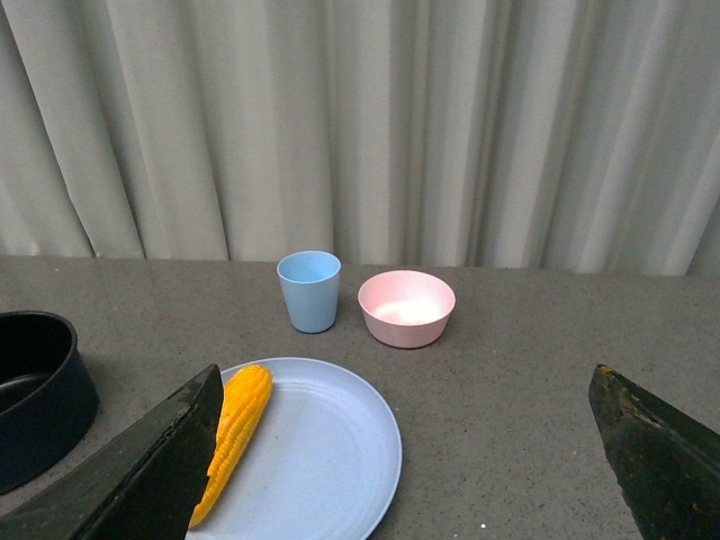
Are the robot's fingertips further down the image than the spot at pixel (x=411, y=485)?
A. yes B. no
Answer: B.
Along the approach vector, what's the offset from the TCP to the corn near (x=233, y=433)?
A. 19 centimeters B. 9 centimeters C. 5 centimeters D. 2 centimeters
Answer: A.
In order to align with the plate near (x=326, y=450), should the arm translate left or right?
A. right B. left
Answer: B.
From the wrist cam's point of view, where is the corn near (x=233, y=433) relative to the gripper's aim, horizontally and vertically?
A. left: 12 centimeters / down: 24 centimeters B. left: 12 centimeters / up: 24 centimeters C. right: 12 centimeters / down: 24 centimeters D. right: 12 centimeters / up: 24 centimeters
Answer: A.
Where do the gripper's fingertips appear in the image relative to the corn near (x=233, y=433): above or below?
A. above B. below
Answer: A.
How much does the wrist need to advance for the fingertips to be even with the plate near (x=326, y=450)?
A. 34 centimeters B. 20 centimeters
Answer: B.
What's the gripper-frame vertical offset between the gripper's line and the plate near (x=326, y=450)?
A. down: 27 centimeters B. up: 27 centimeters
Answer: A.
